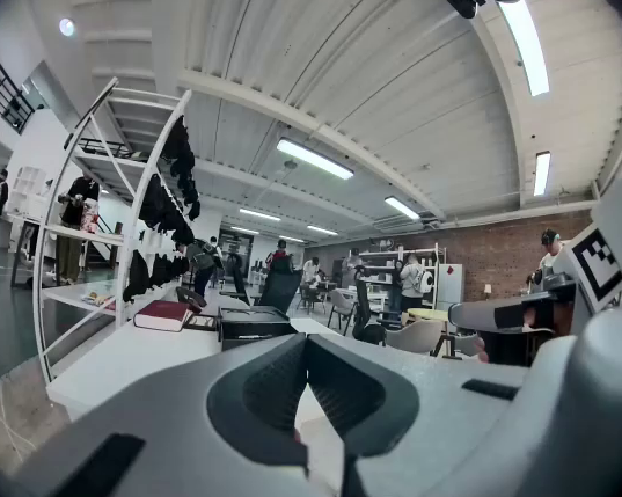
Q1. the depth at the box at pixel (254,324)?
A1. 20.4 inches.

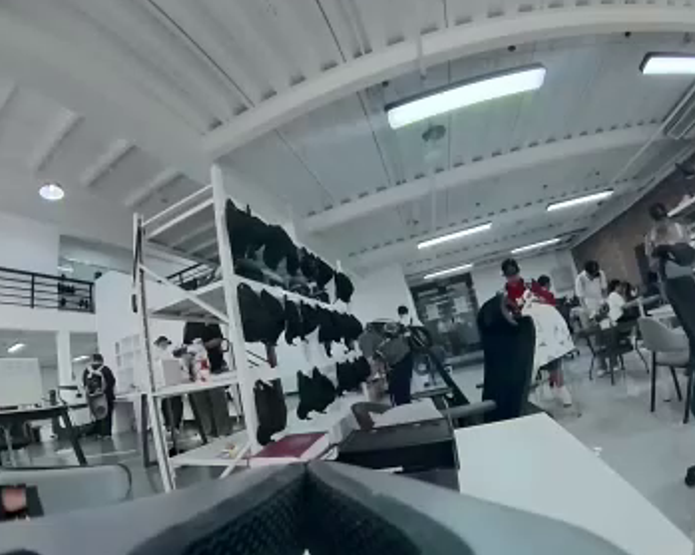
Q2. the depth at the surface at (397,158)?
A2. 119.9 inches.

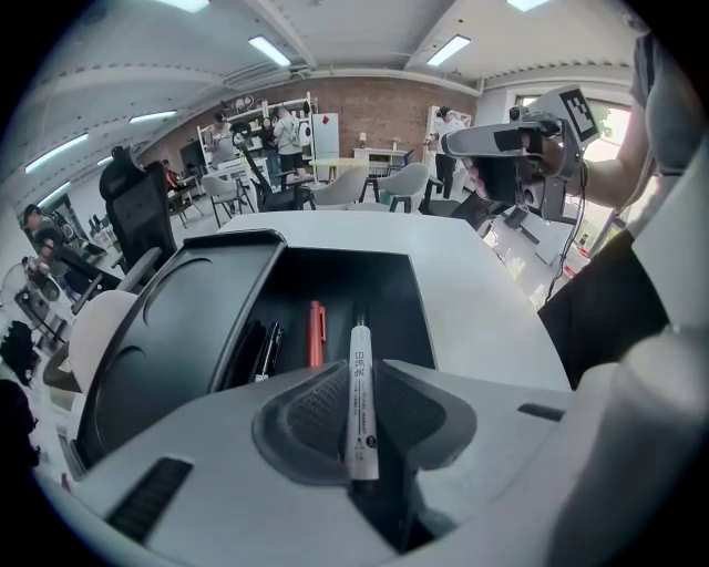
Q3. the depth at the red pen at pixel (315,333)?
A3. 5.4 inches.

